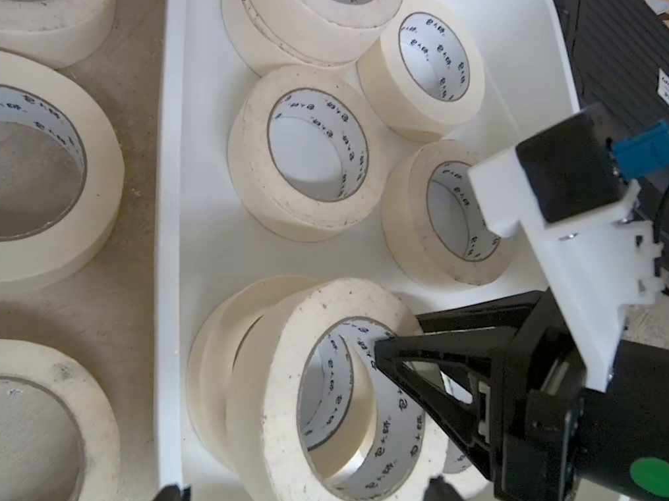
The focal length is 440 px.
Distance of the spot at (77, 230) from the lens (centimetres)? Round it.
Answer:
23
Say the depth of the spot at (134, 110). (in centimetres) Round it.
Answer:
29
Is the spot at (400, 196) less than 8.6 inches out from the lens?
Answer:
No.
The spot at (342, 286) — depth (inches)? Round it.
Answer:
9
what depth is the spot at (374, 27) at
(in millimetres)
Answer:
311
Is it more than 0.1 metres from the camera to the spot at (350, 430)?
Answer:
Yes.
